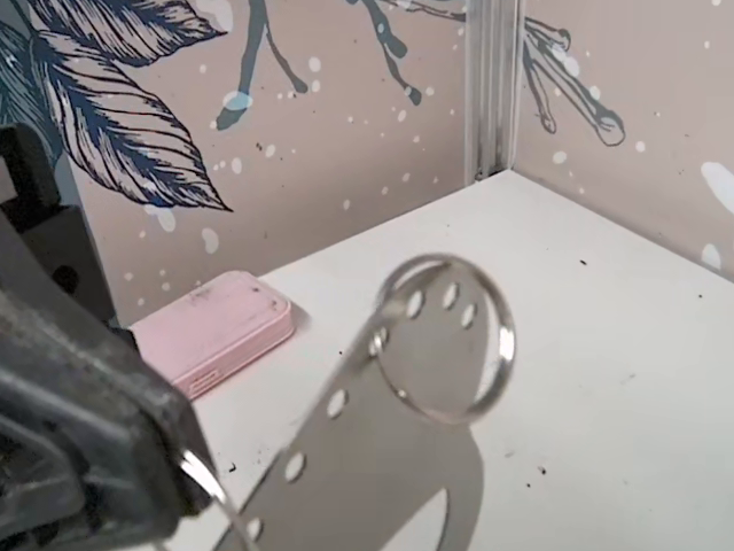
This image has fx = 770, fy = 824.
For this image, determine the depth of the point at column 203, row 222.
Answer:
Approximately 0.767 m
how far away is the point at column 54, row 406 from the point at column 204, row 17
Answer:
Approximately 0.654 m
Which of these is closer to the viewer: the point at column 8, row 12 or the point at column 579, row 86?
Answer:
The point at column 8, row 12
